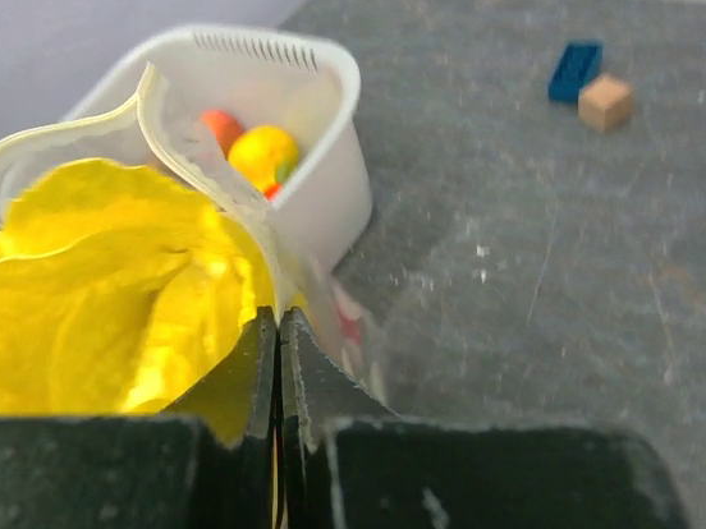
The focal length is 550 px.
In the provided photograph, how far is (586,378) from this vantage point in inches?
15.78

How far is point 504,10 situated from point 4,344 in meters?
0.664

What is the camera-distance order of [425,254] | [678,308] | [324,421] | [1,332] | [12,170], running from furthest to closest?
1. [425,254]
2. [678,308]
3. [12,170]
4. [1,332]
5. [324,421]

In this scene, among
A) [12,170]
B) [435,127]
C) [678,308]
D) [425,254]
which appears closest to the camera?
[12,170]

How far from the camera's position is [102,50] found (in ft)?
2.367

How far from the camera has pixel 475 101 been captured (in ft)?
1.937

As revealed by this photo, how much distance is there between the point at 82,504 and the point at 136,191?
139 millimetres

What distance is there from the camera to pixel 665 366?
1.283 ft

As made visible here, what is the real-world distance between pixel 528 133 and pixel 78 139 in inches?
17.59

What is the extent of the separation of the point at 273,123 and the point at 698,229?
0.398 meters

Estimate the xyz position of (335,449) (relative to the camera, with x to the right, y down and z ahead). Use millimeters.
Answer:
(-1, 11, 34)

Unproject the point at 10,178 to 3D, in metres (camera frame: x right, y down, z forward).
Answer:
(-0.128, -0.032, 0.191)

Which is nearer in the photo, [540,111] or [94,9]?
[540,111]

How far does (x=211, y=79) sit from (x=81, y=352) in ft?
1.672

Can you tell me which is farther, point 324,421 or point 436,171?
point 436,171

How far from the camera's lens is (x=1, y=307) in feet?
0.507

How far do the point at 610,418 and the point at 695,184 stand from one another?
0.677ft

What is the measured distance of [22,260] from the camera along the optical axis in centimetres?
15.0

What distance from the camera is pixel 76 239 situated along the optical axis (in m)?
0.152

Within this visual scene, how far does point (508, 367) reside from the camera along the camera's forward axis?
0.420m

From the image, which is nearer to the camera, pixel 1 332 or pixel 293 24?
pixel 1 332

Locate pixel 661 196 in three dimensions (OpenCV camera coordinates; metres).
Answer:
(0.241, -0.054, 0.464)

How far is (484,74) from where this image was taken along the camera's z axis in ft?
2.002
